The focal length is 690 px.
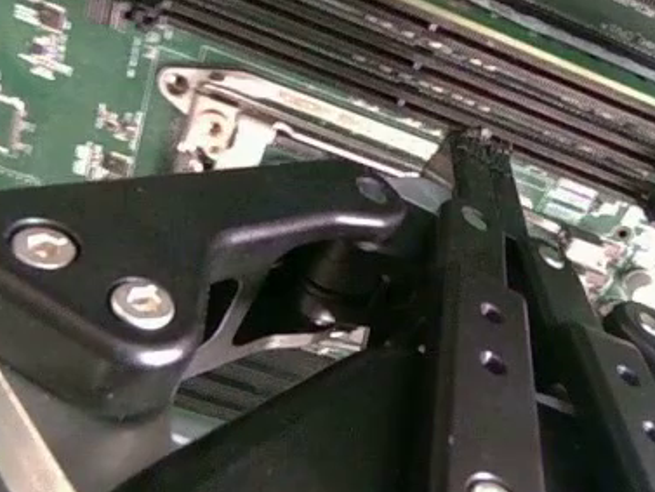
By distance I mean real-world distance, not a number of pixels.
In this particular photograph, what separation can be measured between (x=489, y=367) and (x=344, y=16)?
0.10m

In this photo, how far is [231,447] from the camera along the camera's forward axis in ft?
0.23

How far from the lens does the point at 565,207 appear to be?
0.598 feet

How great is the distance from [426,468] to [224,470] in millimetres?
19

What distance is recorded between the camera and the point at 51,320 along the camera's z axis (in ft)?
0.23

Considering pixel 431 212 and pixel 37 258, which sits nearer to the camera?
pixel 37 258

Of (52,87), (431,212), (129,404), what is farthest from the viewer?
(52,87)

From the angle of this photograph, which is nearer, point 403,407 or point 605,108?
point 403,407

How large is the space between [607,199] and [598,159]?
13mm

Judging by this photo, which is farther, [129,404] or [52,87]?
[52,87]

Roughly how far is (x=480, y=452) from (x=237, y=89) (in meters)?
0.13

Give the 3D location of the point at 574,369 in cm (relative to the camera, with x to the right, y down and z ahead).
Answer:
(3.4, 1.7, 9.1)

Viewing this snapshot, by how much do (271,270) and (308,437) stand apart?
0.04m

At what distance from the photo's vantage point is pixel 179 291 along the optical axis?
78 mm

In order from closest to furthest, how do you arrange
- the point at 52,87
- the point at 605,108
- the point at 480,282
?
1. the point at 480,282
2. the point at 605,108
3. the point at 52,87

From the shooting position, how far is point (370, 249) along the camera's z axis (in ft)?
0.36

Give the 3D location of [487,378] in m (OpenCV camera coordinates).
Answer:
(0.019, 0.015, 0.079)

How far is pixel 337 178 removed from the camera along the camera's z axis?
0.366 ft

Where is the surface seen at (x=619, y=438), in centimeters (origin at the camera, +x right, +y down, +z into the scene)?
(3.4, 2.3, 7.7)

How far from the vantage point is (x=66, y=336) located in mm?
69

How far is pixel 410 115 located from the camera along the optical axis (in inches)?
6.64

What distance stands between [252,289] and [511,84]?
9.6cm

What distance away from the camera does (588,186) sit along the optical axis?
171mm
